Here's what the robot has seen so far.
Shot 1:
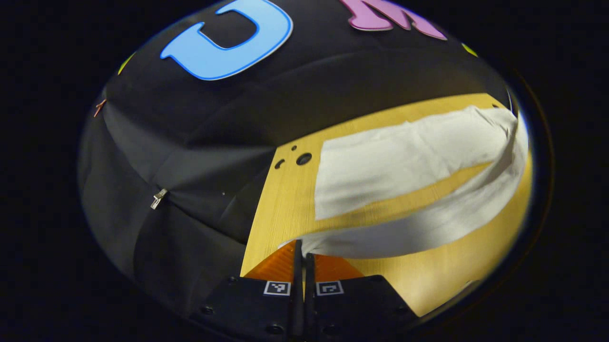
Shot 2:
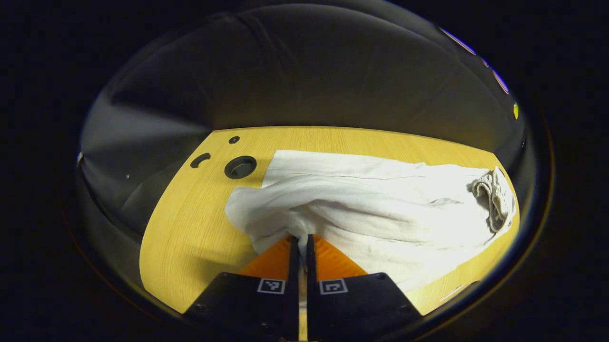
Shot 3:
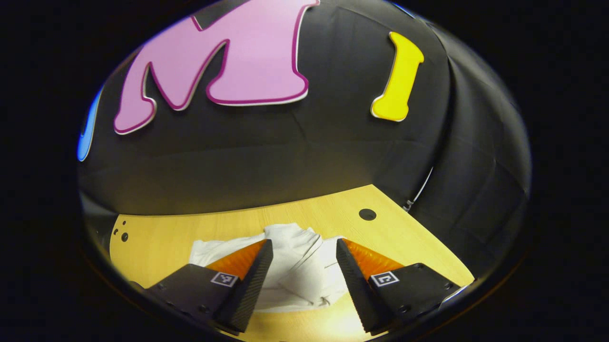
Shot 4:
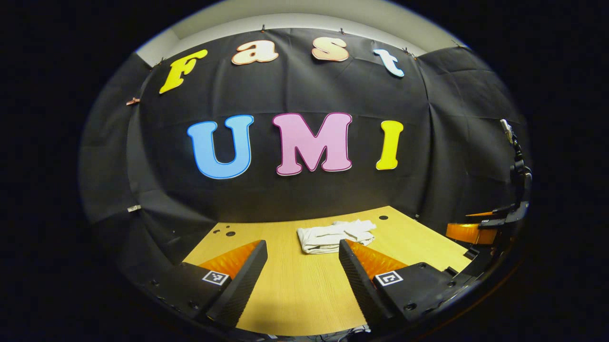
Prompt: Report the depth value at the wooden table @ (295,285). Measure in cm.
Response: About 38 centimetres from the camera.

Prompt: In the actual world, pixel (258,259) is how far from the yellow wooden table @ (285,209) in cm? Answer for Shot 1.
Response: Close to 17 centimetres.

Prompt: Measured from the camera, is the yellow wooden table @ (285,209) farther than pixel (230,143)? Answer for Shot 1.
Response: No

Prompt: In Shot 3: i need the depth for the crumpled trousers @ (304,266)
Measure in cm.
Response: It's roughly 26 centimetres from the lens.

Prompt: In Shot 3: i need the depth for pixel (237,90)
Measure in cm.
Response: I'd say 17 centimetres.

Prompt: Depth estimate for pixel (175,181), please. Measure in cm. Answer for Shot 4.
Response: Roughly 63 centimetres.

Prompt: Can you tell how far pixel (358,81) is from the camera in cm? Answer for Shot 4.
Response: It's roughly 58 centimetres from the lens.

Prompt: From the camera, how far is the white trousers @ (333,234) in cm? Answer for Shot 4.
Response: It's about 65 centimetres away.

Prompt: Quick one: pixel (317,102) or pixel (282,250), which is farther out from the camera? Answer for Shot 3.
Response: Probably pixel (282,250).

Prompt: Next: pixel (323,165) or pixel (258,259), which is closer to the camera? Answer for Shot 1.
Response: Pretty sure it's pixel (258,259).

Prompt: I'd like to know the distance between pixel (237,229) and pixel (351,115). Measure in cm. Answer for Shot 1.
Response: About 73 centimetres, straight-line.

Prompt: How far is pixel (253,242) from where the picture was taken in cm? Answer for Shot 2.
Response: It's roughly 14 centimetres from the lens.

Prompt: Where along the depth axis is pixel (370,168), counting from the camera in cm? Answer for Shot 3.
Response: Looks like 43 centimetres.

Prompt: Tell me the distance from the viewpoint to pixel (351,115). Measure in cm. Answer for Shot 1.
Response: 45 centimetres from the camera.

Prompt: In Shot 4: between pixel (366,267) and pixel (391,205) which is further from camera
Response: Pixel (391,205).

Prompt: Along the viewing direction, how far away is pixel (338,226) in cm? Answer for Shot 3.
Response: 38 centimetres, roughly.

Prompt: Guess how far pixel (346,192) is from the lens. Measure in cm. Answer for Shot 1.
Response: 32 centimetres or so.

